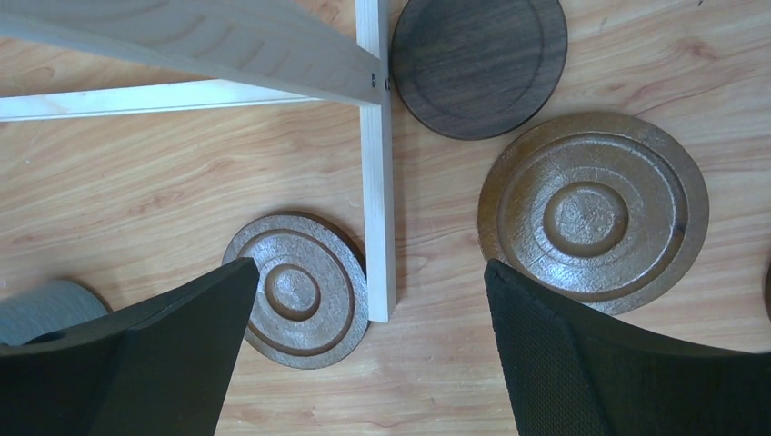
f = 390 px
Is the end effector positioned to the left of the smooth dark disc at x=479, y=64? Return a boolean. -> true
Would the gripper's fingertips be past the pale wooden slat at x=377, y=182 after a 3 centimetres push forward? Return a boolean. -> false
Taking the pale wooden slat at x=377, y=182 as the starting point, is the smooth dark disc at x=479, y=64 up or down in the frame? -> up
